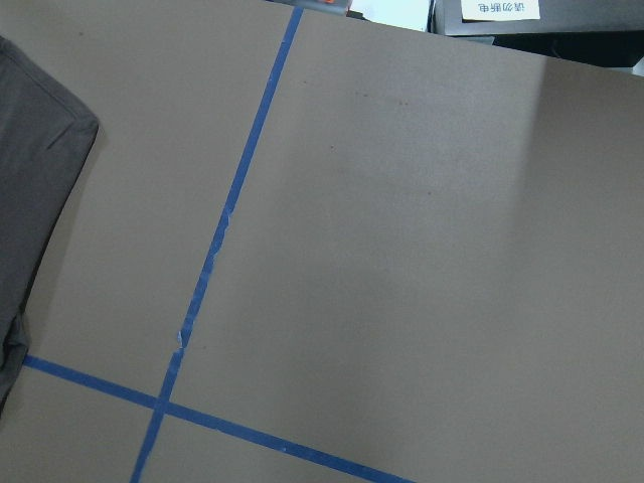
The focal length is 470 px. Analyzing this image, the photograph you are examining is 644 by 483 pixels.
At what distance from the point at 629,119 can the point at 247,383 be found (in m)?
0.42

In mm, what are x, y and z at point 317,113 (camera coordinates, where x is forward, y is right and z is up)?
(447, -6, 122)

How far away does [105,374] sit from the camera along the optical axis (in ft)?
1.35

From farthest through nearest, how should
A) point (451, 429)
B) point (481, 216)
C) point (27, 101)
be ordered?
point (27, 101), point (481, 216), point (451, 429)

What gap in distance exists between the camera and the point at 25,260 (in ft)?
1.43

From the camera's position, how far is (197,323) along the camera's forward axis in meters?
0.41

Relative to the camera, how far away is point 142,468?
0.39 metres

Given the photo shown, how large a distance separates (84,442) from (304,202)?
0.28m

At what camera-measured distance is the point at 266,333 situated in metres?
0.41

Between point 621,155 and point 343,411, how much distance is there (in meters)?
0.33

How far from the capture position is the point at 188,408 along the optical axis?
399 mm

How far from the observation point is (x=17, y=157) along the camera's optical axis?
463mm

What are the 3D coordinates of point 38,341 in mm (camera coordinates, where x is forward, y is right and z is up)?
(422, -259, -93)

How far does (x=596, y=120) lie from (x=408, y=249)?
21.0 centimetres

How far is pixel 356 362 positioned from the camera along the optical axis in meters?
0.40

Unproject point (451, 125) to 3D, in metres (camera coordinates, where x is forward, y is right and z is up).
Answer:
(0.434, 0.119, 0.107)

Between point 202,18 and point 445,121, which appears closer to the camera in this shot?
point 445,121

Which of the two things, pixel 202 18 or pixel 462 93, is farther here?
pixel 202 18

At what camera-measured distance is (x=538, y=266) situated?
1.317ft

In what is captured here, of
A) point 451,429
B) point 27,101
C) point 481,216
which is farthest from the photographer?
point 27,101

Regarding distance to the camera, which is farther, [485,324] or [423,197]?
[423,197]

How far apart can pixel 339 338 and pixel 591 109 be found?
31.1cm

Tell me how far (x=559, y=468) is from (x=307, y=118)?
1.212 feet
